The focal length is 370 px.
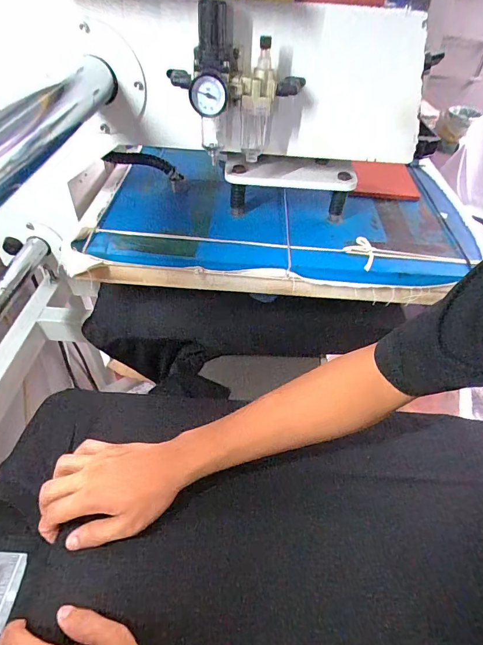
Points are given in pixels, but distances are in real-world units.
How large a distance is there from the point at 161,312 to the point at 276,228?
0.764 ft

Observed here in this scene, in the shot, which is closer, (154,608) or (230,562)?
(154,608)

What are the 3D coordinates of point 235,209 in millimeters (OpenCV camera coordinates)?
(-10, -175, 580)

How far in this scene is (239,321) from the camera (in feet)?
2.031

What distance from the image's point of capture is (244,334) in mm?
628

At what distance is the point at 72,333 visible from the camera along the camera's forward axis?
0.758m

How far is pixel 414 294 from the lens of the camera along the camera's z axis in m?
0.506

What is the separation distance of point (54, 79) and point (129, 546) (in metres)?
0.558

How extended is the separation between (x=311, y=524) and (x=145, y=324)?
1.226ft

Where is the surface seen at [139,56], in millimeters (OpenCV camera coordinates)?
(-122, -319, 449)

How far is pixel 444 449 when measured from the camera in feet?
1.459

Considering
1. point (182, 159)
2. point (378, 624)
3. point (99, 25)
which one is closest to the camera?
point (378, 624)

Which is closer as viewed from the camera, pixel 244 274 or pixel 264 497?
pixel 264 497

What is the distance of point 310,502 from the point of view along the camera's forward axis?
0.415 m

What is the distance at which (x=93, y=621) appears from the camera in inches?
12.08

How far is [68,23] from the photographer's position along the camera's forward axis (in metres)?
0.427

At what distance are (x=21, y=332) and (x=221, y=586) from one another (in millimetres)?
561

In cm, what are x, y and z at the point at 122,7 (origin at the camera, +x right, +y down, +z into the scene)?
(-12.6, -33.2, 39.6)

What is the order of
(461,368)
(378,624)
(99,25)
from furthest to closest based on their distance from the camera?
(99,25) > (378,624) > (461,368)

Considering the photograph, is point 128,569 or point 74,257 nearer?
point 128,569

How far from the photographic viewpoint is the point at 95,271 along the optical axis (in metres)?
0.508

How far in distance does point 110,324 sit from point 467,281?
1.597ft

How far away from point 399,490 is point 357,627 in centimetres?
13.7
